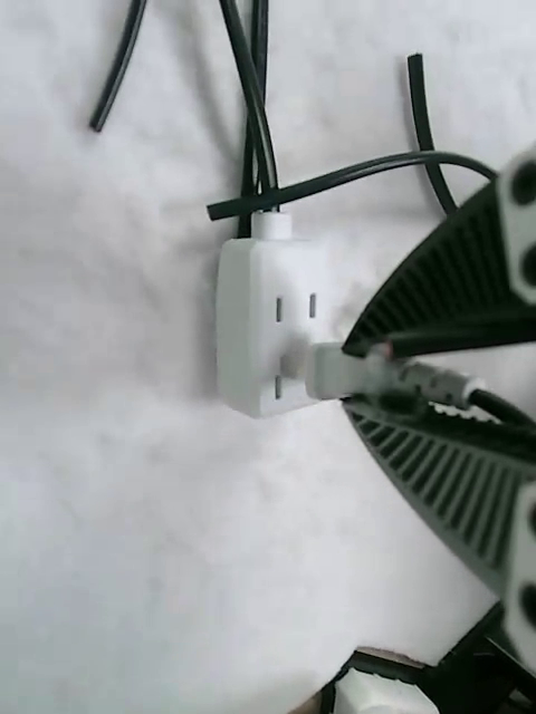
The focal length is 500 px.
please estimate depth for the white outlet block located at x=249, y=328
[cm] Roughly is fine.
14 cm
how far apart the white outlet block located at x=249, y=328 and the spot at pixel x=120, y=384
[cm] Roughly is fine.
4 cm
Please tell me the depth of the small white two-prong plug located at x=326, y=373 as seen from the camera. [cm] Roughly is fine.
12 cm
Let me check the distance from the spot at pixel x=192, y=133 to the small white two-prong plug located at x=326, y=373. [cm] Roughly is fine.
8 cm
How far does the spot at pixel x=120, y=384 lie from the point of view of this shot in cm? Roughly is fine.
15 cm
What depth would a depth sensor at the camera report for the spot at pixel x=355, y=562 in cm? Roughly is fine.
21 cm
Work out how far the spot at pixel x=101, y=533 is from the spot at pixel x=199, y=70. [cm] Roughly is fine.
14 cm
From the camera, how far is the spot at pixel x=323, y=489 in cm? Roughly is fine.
19 cm
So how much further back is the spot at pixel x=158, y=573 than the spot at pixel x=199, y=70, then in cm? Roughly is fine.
3 cm
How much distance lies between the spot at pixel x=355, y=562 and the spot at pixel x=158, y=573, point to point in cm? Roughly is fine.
8 cm
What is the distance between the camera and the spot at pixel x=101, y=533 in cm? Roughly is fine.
16 cm
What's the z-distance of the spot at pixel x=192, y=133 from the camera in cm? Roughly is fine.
15 cm
